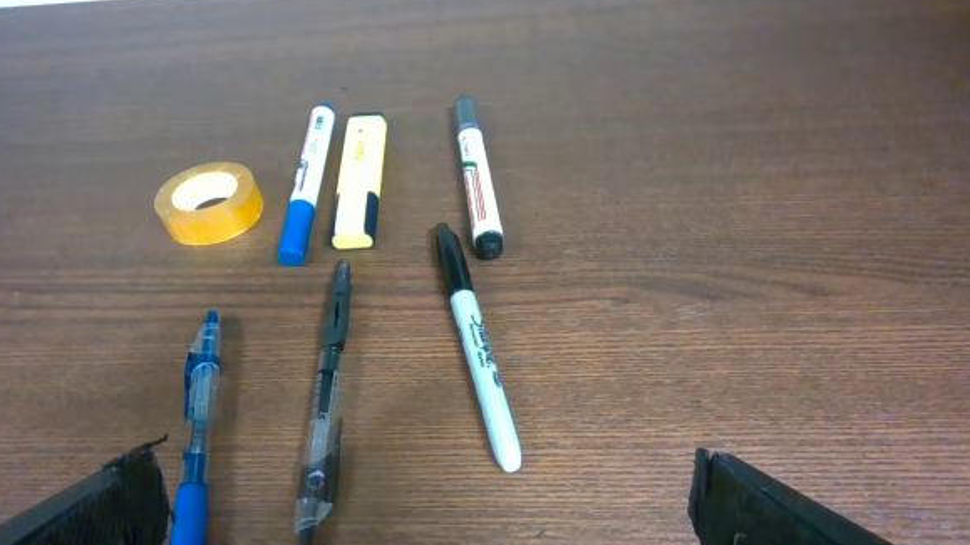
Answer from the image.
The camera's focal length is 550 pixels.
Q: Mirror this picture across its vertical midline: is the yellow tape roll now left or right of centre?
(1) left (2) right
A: 2
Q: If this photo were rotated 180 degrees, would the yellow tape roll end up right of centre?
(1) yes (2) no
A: 1
